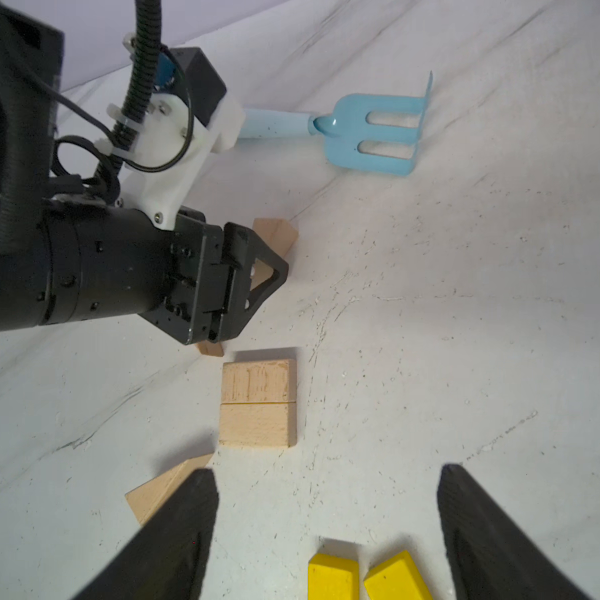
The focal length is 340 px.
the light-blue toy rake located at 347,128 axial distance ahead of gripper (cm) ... 27.0
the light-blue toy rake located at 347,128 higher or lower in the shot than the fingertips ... higher
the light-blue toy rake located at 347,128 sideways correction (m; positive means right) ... 0.018
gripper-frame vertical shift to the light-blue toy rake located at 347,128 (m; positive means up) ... 0.078
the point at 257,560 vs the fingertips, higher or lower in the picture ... lower
